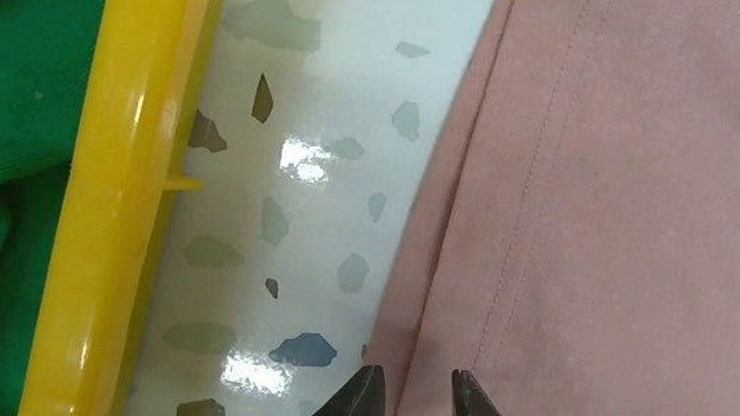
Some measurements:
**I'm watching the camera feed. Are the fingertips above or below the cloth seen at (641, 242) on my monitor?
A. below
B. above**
A. below

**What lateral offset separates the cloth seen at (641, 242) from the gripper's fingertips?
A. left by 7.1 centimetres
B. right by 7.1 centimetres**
B. right by 7.1 centimetres

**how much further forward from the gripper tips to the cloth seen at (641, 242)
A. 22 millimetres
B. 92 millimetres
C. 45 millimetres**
C. 45 millimetres

